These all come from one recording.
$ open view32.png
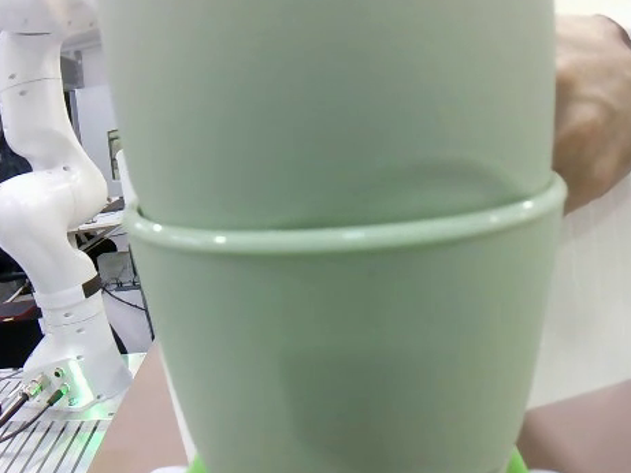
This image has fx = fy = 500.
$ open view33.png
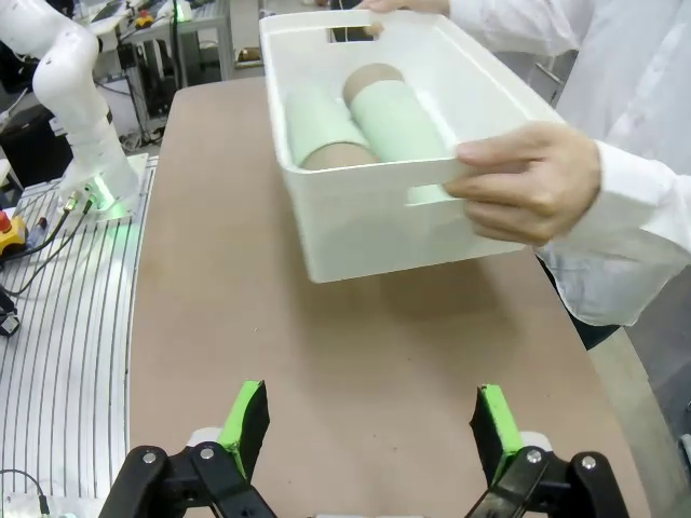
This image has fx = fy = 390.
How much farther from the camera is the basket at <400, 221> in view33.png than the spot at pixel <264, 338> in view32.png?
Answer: 22.4 cm.
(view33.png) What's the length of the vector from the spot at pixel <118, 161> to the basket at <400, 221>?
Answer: Approximately 75.1 cm.
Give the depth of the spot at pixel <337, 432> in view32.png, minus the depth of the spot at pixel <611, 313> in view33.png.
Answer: -47.9 cm.
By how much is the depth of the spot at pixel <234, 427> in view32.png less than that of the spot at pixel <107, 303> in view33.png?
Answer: 56.2 cm.
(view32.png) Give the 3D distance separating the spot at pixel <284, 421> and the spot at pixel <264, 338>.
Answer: Approximately 1.5 cm.
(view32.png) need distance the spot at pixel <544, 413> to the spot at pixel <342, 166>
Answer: Approximately 44.3 cm.
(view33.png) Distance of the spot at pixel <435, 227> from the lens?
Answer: Approximately 30.3 cm.
